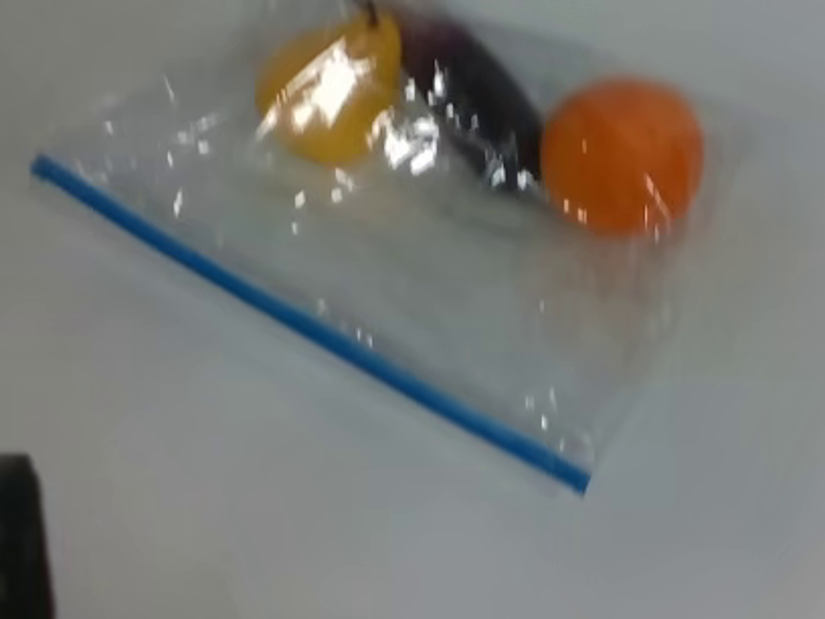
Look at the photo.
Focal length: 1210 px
the zipper strip located at (300, 322) side-to-side offset from the jaws: left: 81 millimeters
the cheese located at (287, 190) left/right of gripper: cheese not visible
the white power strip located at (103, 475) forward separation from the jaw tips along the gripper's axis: no white power strip in this image
distance, fingertips to the bag located at (421, 280): 439 millimeters
